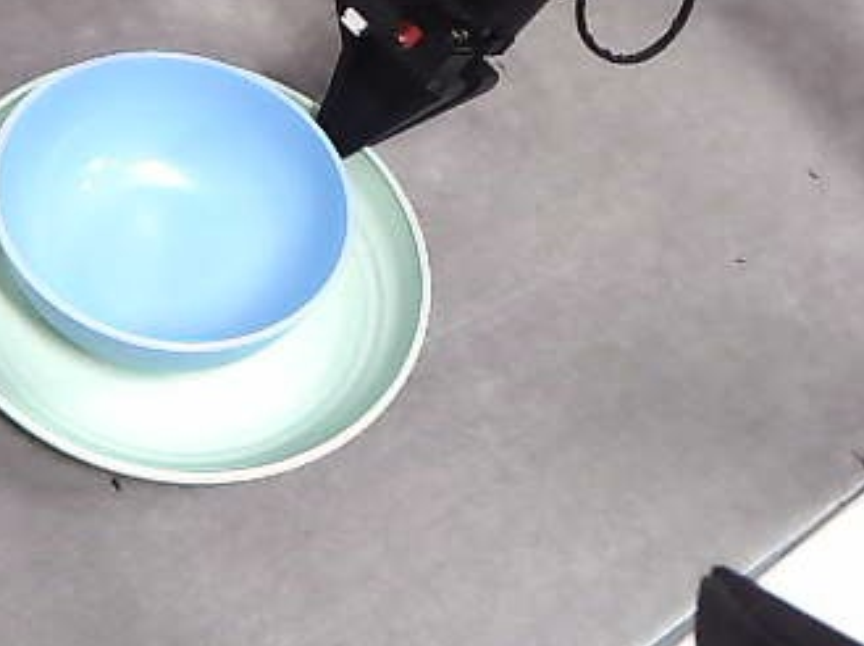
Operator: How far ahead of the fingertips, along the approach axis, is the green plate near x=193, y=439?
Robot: 11.6 inches.
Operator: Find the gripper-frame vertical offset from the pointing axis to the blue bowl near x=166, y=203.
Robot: Down: 2.3 inches.
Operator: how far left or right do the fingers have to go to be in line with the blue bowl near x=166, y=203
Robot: Left: 1.6 inches.
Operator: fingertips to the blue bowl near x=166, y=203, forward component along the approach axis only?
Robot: 15.0 inches.
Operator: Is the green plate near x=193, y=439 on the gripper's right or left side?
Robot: Left.
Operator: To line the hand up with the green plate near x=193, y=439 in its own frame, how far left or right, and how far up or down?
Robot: Left: 1.0 inches / down: 5.0 inches.
